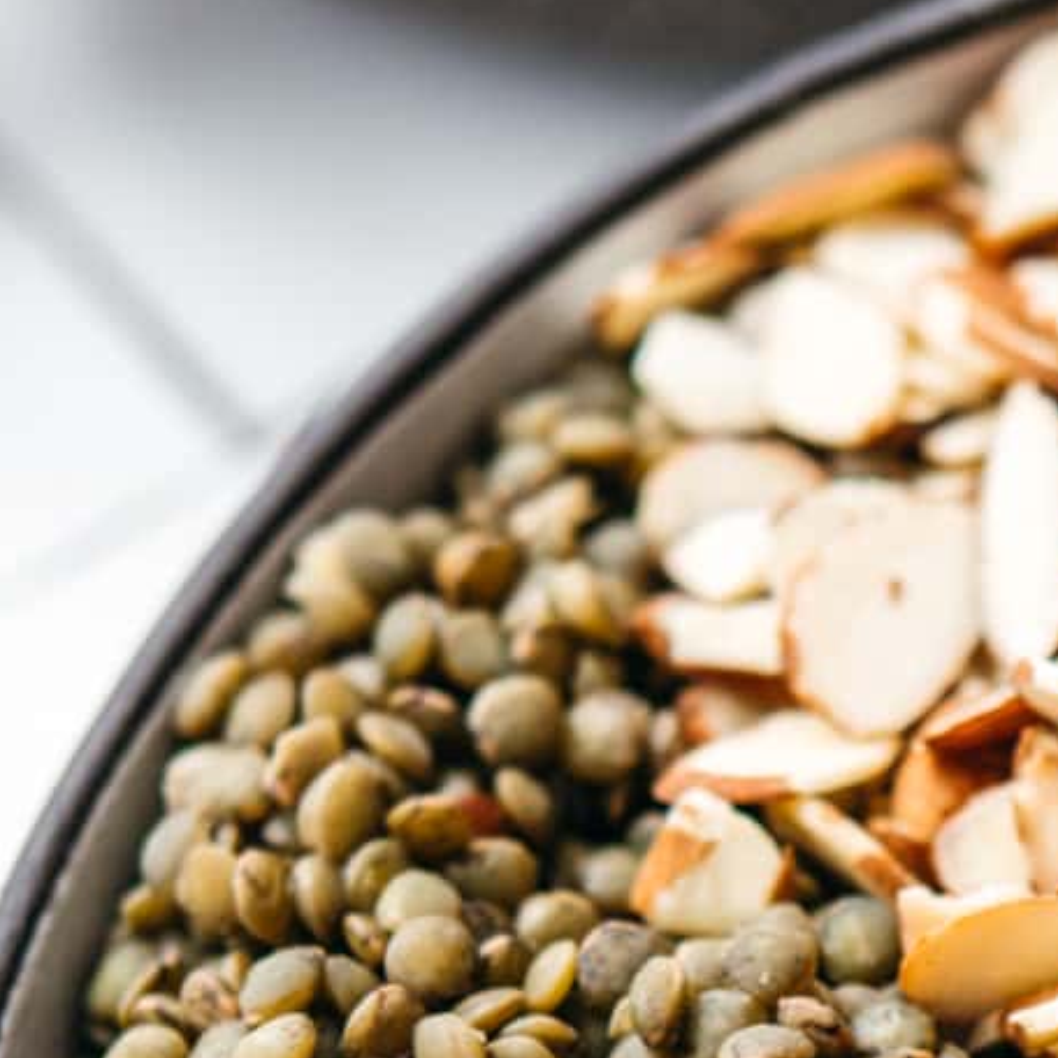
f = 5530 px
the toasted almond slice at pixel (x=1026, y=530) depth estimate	46.6 centimetres
